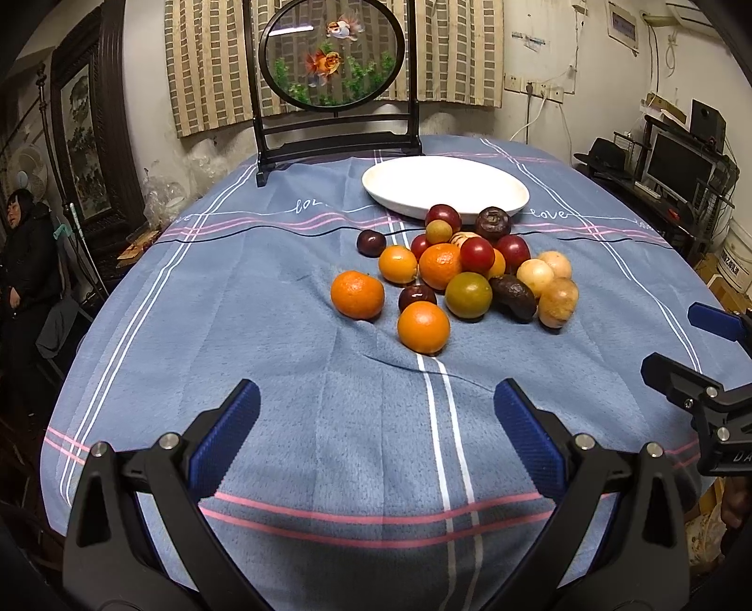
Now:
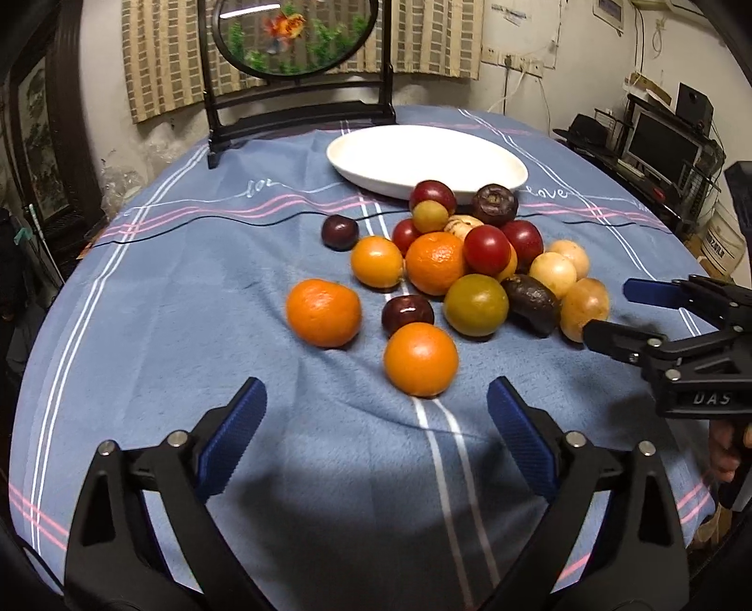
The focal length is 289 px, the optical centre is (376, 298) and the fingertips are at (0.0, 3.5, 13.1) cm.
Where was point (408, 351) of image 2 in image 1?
[413, 317]
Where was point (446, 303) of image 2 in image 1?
[446, 293]
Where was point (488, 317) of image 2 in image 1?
[474, 302]
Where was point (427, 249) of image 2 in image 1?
[434, 254]
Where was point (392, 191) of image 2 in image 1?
[414, 213]
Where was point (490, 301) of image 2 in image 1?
[476, 290]
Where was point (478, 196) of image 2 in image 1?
[480, 216]
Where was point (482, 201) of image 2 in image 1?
[482, 220]
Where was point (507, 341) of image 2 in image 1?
[492, 324]
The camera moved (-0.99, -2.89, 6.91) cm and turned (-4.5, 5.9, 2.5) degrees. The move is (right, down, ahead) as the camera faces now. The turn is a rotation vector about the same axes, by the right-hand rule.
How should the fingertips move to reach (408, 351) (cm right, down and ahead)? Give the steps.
Match in image 1: (413, 317)
Lens distortion: small
Without the rotation = (413, 317) rotated by (4.5, -5.9, -2.5) degrees = (383, 293)
Shift in y = 293 - 351 = -58 px
Pixels from centre = 293 - 298 = -5 px
Depth = (focal length * move down - pixels from centre * move ahead) / shift = (289 * (-2.89) - (-5) * 6.91) / (-58) = (-835.21 - (-34.55)) / (-58) = -800.66 / (-58) = 13.8 cm
Right of the camera = (x - centre x) * depth / focal length = (408 - 376) * 13.8 / 289 = 1.5 cm
Down from the camera = (y - centre y) * depth / focal length = (351 - 298) * 13.8 / 289 = 2.5 cm
Offset = (right, down, depth) - fingertips = (1.5, 2.5, 13.8) - (0.0, 3.5, 13.1) = (1.5, -1.0, 0.7) cm
If I closed now, would that point be between the fingertips? maybe
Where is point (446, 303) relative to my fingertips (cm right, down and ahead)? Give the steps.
Match in image 1: (446, 293)
Lens distortion: small
Without the rotation = (446, 293) rotated by (4.5, -5.9, -2.5) degrees = (415, 268)
Shift in y = 268 - 303 = -35 px
Pixels from centre = 268 - 298 = -30 px
Depth = (focal length * move down - pixels from centre * move ahead) / shift = (289 * (-2.89) - (-30) * 6.91) / (-35) = (-835.21 - (-207.3)) / (-35) = -627.91 / (-35) = 17.9 cm
Right of the camera = (x - centre x) * depth / focal length = (446 - 376) * 17.9 / 289 = 4.3 cm
Down from the camera = (y - centre y) * depth / focal length = (303 - 298) * 17.9 / 289 = 0.3 cm
Offset = (right, down, depth) - fingertips = (4.3, 0.3, 17.9) - (0.0, 3.5, 13.1) = (4.3, -3.2, 4.8) cm
If I closed now, would that point be between the fingertips? no
